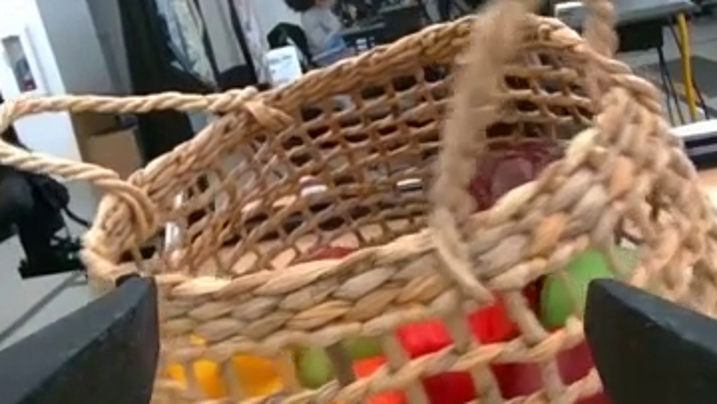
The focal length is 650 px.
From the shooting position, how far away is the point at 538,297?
198 millimetres

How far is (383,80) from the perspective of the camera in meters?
0.435

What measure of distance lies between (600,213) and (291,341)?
10.2cm

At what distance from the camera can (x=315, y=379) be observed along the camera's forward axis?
0.678ft

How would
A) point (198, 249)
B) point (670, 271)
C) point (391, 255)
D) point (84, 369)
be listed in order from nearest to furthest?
point (84, 369)
point (391, 255)
point (670, 271)
point (198, 249)

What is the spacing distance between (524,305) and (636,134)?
8.3 cm

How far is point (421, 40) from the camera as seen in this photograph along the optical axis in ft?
1.365

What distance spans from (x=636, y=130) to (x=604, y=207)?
47mm

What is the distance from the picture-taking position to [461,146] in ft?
0.561

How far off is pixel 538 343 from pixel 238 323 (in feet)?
0.298

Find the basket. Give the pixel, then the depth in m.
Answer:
(385, 287), 0.188 m

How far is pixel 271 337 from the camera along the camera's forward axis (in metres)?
0.197

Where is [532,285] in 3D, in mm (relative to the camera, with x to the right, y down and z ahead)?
(51, 25, 195)

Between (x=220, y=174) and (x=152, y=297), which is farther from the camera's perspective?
(x=220, y=174)

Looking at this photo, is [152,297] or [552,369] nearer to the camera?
[152,297]

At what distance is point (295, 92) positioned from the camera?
0.428 meters

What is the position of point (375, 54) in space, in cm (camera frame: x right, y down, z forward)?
(1.0, -9.7, 42.4)

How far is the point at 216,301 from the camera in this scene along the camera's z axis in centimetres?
20.0
